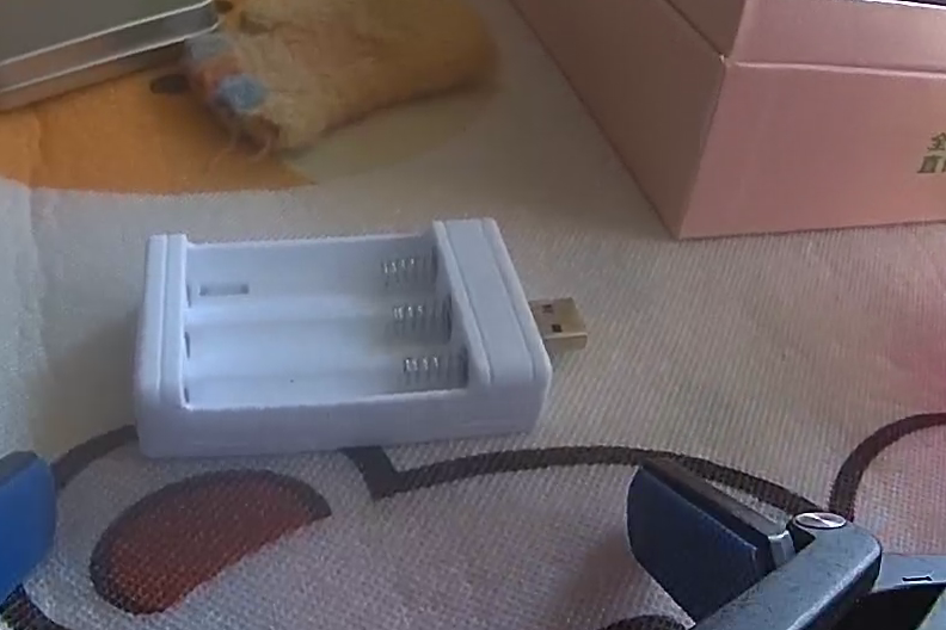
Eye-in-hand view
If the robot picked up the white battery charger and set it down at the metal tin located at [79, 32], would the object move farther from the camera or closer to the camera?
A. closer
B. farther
B.

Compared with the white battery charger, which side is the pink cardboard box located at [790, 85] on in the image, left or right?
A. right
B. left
A.

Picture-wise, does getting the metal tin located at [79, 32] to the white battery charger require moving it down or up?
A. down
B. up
A.

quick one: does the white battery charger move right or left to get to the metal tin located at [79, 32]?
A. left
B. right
A.

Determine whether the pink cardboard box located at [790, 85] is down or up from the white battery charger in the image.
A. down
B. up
B.

